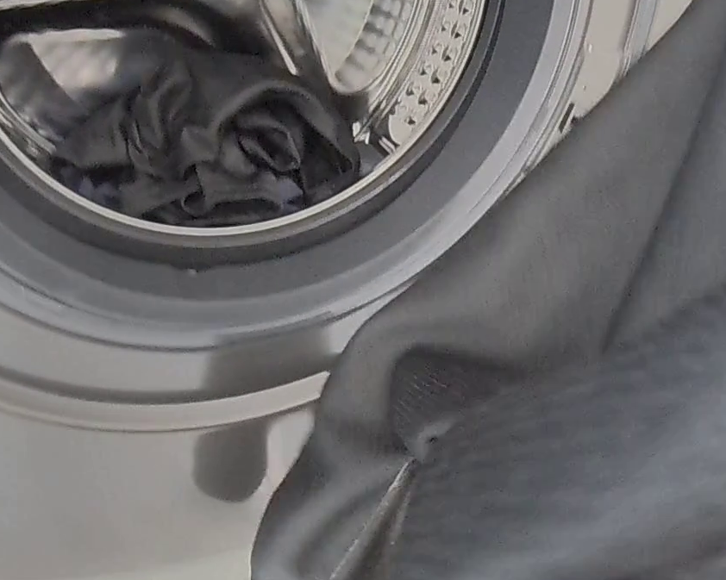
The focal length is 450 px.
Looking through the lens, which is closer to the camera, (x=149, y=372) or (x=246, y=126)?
(x=149, y=372)

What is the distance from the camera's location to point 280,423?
1.012ft

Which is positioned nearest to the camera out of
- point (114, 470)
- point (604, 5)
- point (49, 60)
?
point (604, 5)

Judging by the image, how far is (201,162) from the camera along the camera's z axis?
0.274 meters

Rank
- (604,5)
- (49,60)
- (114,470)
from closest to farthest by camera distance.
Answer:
(604,5) < (114,470) < (49,60)

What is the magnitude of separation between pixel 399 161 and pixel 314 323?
12.2cm

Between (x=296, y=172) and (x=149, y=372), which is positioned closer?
(x=149, y=372)

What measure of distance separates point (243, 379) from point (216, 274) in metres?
0.064

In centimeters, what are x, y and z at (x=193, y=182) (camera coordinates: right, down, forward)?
(-10.8, -6.5, 27.4)

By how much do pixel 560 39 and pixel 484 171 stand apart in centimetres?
8.7

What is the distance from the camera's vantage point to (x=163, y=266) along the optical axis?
9.54 inches

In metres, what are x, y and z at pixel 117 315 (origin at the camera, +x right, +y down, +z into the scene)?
(-0.118, 0.015, 0.207)

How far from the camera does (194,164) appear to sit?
27.5 centimetres

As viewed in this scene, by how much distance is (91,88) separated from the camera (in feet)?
1.222

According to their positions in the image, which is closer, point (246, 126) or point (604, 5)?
point (604, 5)

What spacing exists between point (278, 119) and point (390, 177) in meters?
0.088

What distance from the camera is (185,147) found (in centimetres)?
27.1

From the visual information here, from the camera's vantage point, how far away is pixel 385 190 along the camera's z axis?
29.0 centimetres

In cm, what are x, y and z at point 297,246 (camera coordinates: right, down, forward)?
(-4.2, -2.7, 28.2)

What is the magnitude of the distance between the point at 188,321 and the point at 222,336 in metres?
0.021

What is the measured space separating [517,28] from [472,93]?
0.050 meters

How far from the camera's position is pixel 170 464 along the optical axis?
0.941 ft

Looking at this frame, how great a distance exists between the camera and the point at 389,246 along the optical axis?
25.7cm
